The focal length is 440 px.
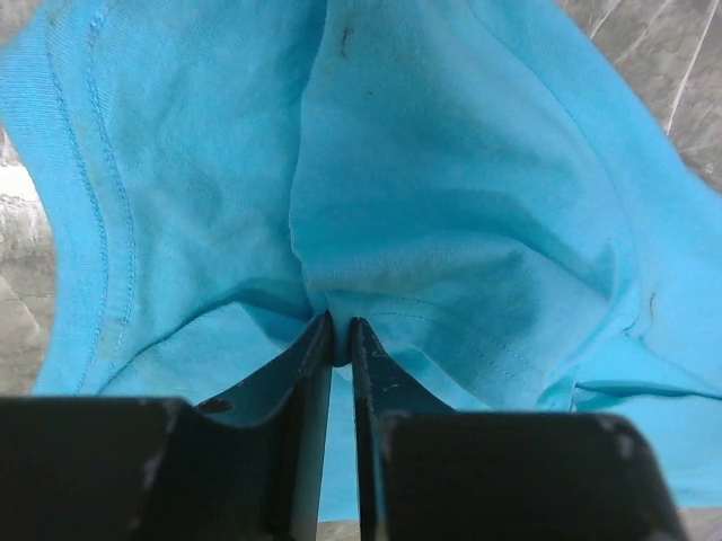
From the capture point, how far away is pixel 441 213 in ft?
0.504

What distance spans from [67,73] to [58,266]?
0.189 feet

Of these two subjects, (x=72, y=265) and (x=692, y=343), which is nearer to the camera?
(x=72, y=265)

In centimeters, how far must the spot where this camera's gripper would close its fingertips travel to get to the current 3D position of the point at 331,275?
1.7

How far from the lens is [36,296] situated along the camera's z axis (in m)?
0.137

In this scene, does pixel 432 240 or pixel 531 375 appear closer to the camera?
pixel 432 240

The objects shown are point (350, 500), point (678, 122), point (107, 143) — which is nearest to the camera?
point (107, 143)

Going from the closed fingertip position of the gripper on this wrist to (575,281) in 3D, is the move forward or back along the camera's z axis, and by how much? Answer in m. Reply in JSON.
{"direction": "forward", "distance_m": 0.034}

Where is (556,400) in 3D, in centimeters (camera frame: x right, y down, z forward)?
(10.6, 6.9, 23.6)

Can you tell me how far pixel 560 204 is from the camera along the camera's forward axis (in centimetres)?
16.1

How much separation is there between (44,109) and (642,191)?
203 millimetres

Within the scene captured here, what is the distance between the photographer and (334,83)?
126mm

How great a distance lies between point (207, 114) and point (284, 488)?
0.101 m

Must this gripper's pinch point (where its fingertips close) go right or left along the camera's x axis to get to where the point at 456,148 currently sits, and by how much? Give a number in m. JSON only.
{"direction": "right", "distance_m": 0.037}

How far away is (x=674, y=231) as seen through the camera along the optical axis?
18.9cm

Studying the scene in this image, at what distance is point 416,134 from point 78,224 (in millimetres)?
106

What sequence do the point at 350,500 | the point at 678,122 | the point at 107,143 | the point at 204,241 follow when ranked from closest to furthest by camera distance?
the point at 107,143
the point at 204,241
the point at 678,122
the point at 350,500

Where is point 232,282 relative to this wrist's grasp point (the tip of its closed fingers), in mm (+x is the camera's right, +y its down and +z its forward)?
(-38, -15, 3)

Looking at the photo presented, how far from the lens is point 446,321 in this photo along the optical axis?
175 mm

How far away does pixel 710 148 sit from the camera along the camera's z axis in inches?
7.12

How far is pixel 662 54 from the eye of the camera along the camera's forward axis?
151mm

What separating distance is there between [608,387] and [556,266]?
0.120 m

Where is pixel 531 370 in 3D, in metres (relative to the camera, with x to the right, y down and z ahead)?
(0.076, 0.043, 0.194)

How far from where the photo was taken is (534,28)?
0.431 ft

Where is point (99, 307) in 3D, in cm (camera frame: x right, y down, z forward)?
(-8.5, 1.1, 14.4)

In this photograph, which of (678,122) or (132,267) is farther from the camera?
(678,122)

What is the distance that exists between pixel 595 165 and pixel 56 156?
173mm
